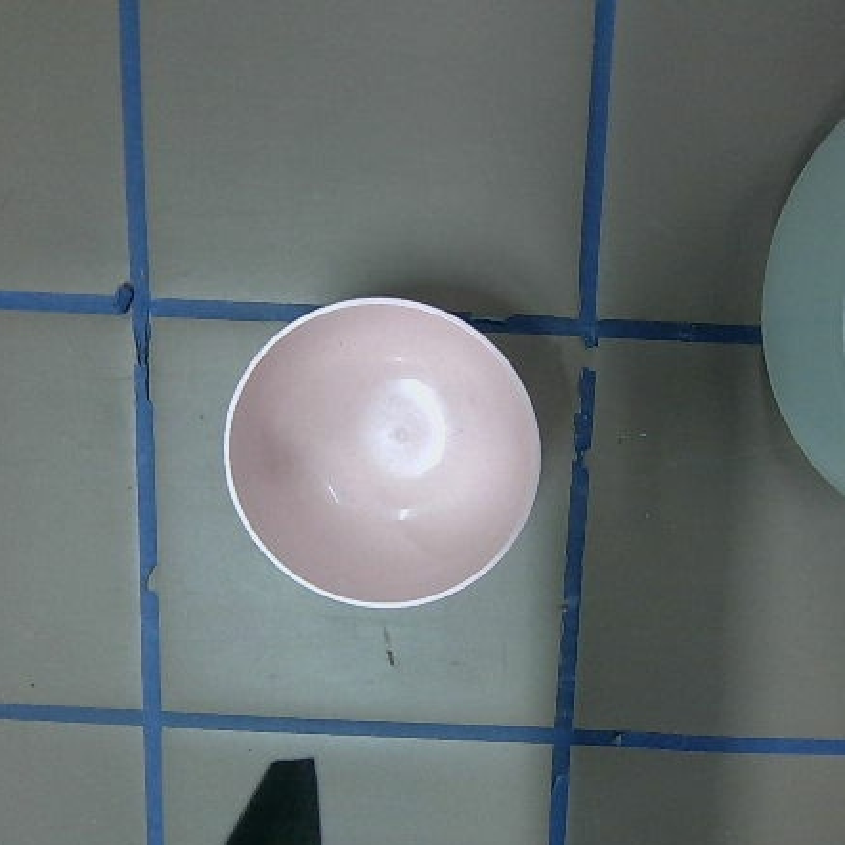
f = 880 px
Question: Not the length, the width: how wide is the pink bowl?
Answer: 5.8 inches

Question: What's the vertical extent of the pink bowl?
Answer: 2.6 inches

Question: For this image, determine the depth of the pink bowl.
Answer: 18.7 inches

